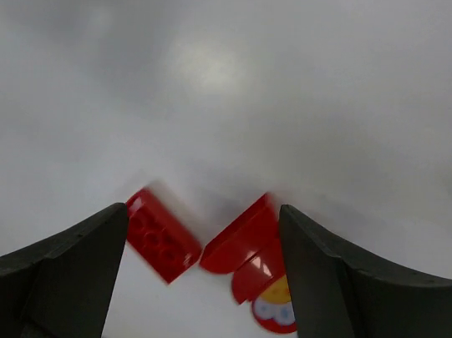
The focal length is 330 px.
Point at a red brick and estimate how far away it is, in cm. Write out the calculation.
Location: (159, 237)
Edges: (126, 202), (188, 268)
Size in pixels = √((188 - 126)² + (268 - 202)²) = 91 px
True size ≈ 6.5 cm
Depth = focal length × true size / size in pixels = 330 × 6.5 / 91 = 23.6 cm
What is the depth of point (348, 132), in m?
0.217
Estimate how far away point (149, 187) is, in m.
0.245
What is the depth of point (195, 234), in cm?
24.7
